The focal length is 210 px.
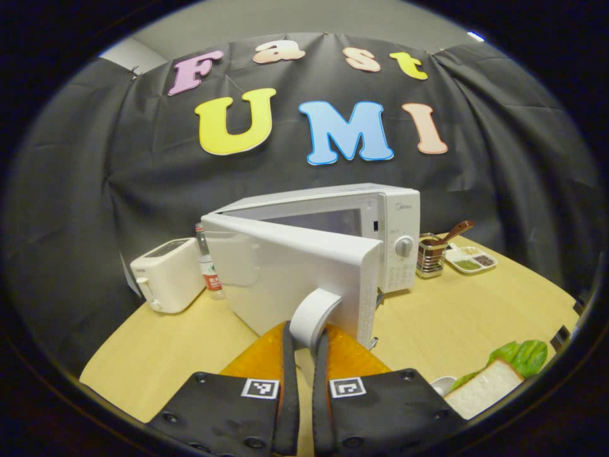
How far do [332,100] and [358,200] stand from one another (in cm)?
61.8

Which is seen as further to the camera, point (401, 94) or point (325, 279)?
point (401, 94)

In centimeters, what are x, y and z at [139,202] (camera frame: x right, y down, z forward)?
(-71.3, -13.3, 65.6)

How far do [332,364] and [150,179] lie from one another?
925mm

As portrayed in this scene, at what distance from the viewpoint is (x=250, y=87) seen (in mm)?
643

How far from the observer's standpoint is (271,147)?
70.6cm

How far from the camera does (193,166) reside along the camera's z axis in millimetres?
670

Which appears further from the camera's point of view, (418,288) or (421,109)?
(421,109)

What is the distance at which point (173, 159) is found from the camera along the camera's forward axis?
25.60 inches

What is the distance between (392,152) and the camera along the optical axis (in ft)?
2.443

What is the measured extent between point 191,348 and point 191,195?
2.019ft

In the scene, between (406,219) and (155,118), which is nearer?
(406,219)

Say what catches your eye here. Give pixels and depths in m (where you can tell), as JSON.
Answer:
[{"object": "white microwave", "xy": [341, 216], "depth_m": 0.430}, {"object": "divided seasoning dish", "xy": [471, 259], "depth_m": 0.489}, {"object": "white toaster", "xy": [167, 274], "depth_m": 0.421}, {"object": "wooden table", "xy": [468, 317]}, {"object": "small bottle", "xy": [208, 266], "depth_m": 0.503}]

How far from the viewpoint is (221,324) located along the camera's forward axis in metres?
0.407

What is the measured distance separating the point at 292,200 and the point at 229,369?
33.9 centimetres

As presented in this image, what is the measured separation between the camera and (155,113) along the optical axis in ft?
1.975

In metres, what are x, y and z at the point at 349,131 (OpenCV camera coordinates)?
(0.183, -0.446, 0.719)

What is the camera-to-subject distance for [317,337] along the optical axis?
10.6cm
